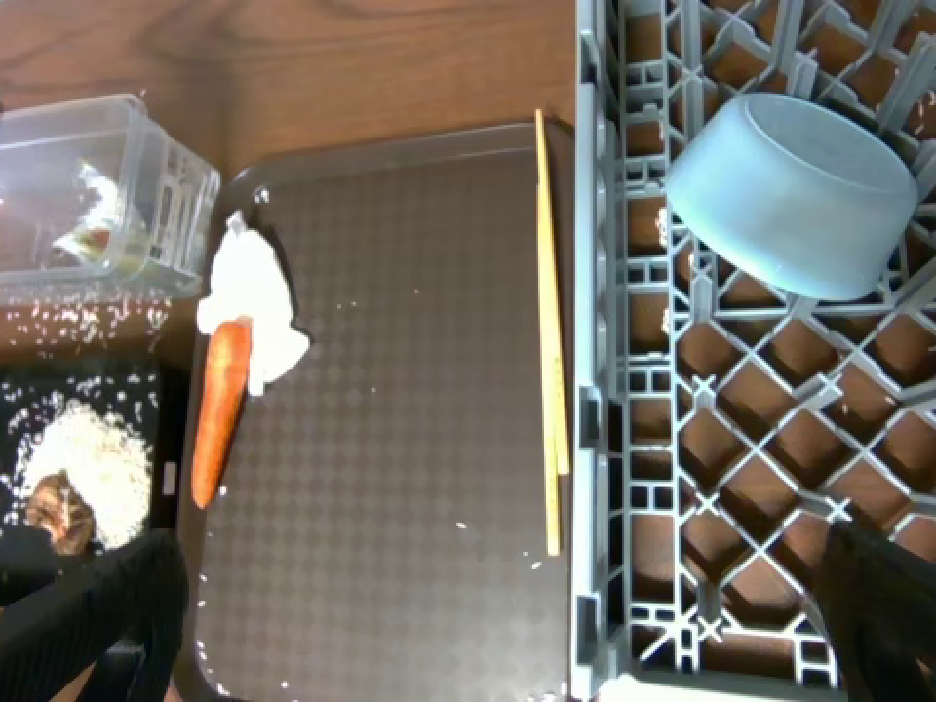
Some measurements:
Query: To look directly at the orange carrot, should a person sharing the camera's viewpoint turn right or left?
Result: Left
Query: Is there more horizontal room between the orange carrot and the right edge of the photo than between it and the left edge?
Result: Yes
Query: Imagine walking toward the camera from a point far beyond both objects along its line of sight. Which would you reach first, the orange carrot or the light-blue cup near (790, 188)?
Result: The orange carrot
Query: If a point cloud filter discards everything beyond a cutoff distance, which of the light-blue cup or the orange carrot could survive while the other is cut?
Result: The light-blue cup
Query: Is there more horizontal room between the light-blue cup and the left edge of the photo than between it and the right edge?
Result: Yes
